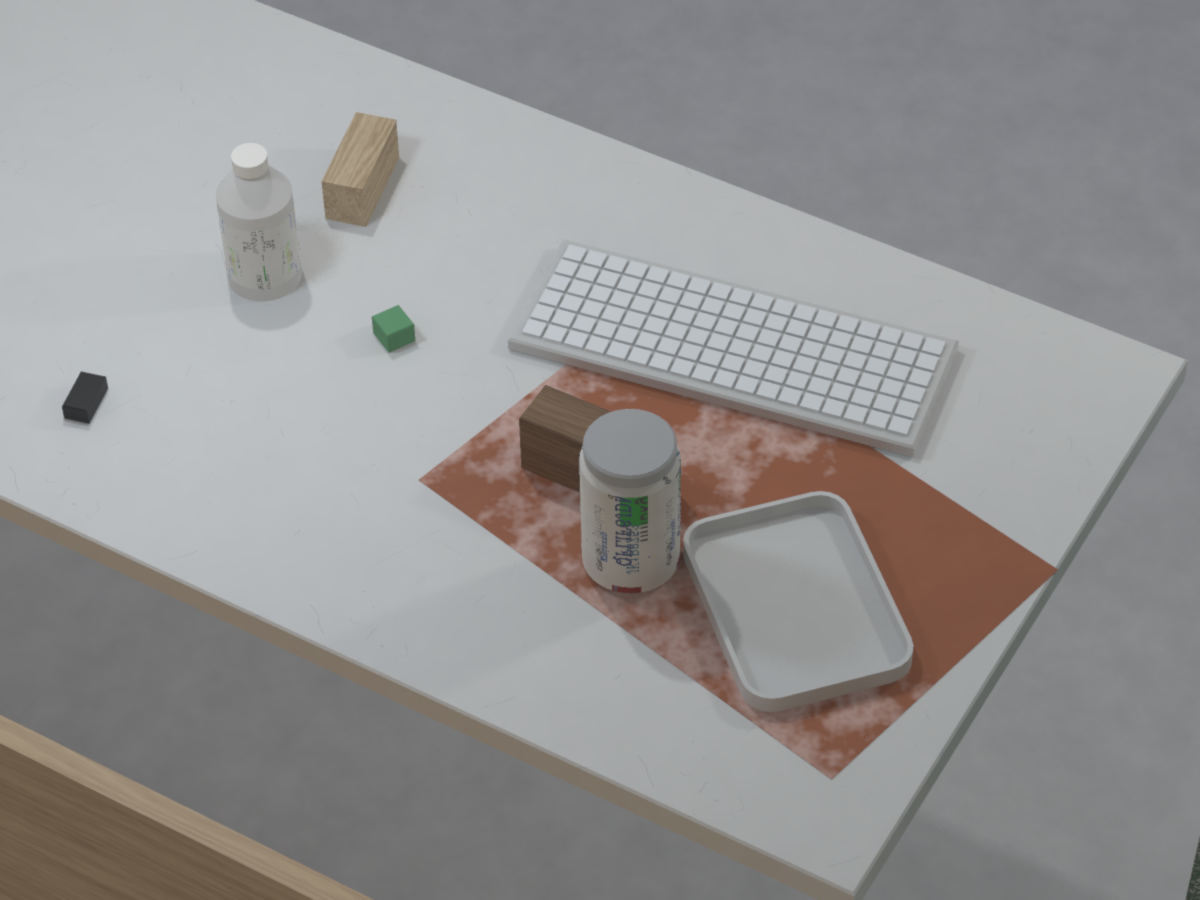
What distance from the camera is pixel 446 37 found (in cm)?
413.3

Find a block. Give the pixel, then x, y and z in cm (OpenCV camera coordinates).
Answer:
(85,397), at (-42.8, -4.4, 263.1)

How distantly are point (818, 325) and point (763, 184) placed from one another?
1283mm

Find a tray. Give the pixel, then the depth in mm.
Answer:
(797,601), 2494 mm

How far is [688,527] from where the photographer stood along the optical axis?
2.527 metres

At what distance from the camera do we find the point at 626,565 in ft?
8.111

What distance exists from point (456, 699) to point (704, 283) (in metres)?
0.475

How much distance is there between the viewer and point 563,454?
2.550 m

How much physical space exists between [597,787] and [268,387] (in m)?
0.488

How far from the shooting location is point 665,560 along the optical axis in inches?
97.81

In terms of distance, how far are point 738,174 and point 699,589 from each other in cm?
153.0

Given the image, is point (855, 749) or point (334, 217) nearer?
point (855, 749)

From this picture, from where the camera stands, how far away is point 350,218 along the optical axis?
2.782 meters

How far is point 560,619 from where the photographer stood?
8.168ft

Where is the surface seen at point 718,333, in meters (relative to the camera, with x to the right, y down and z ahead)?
(0.100, -0.098, 2.673)

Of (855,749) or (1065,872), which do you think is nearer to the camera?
(855,749)

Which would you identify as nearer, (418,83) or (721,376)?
(721,376)

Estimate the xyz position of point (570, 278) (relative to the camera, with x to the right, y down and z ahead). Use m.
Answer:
(-0.025, -0.147, 2.715)

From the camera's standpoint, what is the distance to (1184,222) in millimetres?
3887
